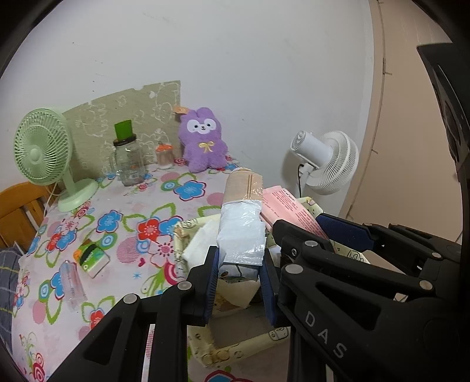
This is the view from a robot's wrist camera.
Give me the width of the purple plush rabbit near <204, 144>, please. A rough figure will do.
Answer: 5 in
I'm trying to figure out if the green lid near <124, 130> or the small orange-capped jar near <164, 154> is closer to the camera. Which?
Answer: the green lid
